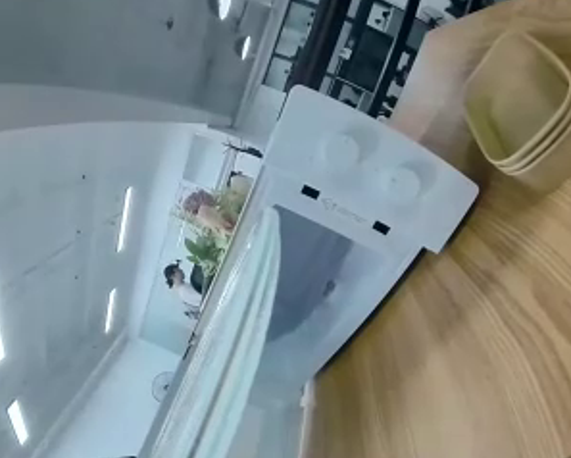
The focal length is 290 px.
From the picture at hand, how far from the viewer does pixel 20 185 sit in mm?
2384

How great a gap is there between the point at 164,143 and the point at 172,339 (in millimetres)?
3956

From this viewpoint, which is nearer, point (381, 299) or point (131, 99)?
point (381, 299)

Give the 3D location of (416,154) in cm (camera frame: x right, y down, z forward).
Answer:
(14.0, -8.1, 33.4)

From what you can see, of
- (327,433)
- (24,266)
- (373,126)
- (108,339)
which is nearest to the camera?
(373,126)

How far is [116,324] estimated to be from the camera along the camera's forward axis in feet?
16.877

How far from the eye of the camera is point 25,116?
1034 millimetres

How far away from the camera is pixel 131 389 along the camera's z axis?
4292 mm

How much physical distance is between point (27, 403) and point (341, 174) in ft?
17.859

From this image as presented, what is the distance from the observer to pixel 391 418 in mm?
300

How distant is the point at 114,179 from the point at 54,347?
303.9 centimetres

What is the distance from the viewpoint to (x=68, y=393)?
3.586 m

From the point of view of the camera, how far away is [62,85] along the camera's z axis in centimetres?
137.0

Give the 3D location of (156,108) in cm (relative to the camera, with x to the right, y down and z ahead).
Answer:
(-113.1, -122.1, 266.4)

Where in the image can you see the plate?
[206, 393]

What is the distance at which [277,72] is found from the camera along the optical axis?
5.942m

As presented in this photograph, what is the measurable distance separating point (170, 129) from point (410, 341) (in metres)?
5.544

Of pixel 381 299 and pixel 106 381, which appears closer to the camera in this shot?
pixel 381 299
